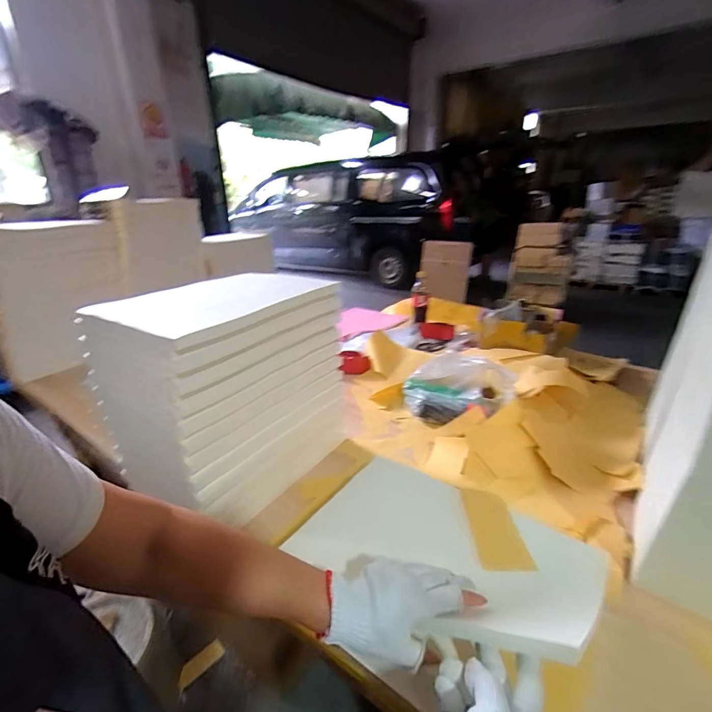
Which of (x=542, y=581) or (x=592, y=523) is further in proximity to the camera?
(x=592, y=523)

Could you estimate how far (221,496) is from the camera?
0.630 meters

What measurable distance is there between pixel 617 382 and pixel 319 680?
1215mm

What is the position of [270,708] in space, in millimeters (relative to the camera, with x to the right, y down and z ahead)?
(-245, 1005, 1102)

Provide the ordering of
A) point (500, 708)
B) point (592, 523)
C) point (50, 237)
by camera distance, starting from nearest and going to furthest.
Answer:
point (500, 708) < point (592, 523) < point (50, 237)

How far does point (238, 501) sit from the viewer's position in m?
0.660

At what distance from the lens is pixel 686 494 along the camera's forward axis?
0.663m

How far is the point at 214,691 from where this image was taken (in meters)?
1.139

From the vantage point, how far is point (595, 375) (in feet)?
3.483

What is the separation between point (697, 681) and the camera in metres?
0.460

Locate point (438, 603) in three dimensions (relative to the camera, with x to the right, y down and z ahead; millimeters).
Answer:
(85, 255, 397)

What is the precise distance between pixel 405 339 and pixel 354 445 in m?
0.605

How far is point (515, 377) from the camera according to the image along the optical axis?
0.910m

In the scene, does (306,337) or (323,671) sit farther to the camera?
(323,671)

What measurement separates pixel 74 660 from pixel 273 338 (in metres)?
0.474

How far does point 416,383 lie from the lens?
1.024 metres

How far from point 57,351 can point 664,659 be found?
4.980 feet

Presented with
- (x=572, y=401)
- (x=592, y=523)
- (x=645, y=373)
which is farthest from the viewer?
(x=645, y=373)

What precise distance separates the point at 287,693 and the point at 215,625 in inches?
12.29

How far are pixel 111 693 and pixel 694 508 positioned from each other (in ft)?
2.682

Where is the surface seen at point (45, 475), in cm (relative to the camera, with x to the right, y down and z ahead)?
(-21.7, 8.3, 26.9)

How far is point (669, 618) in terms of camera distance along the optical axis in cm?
52.4

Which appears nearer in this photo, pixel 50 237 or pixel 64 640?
pixel 64 640
